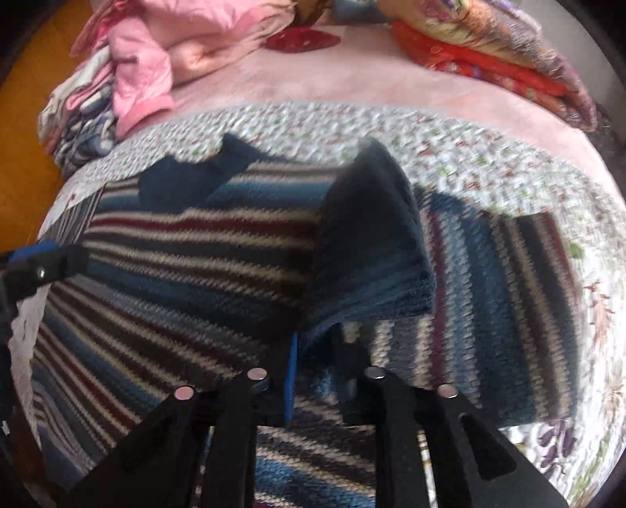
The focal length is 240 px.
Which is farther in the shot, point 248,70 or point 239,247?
point 248,70

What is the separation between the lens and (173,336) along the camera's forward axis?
0.517 ft

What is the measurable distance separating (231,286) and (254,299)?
0.85 inches

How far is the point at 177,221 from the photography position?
202mm

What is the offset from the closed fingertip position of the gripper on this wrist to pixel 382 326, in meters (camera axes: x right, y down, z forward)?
(0.040, 0.000, 0.007)

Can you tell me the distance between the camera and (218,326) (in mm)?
155

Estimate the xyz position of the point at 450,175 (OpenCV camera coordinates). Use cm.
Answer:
(13.2, -8.8, 19.4)

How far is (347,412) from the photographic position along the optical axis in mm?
66

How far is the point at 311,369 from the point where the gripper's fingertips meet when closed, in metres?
0.025

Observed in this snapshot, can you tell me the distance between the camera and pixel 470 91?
27.5 cm

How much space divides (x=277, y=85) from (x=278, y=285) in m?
0.388

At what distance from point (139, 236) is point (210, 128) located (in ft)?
0.640

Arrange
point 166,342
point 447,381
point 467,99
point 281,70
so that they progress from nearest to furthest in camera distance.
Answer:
point 447,381, point 166,342, point 467,99, point 281,70

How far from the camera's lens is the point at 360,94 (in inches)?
11.24

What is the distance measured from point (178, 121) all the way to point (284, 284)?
405mm

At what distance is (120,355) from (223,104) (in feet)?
1.338

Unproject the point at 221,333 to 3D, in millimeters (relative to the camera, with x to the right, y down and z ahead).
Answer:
(-64, 47, 153)

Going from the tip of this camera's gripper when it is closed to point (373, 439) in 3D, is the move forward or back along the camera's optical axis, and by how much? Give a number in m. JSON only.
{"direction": "back", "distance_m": 0.022}

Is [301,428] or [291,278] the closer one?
[301,428]

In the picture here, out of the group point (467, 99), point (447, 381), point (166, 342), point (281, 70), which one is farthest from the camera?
point (281, 70)

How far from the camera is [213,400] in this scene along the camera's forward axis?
0.066 m

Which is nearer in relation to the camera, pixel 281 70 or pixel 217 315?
pixel 217 315

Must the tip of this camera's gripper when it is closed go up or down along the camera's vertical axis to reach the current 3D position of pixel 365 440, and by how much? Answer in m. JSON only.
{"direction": "down", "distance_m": 0.064}

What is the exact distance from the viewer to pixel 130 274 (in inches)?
7.44

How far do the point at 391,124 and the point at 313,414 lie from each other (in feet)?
0.976

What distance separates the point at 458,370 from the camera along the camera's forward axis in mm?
115

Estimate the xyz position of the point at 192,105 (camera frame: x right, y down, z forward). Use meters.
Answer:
(-0.251, -0.332, 0.366)
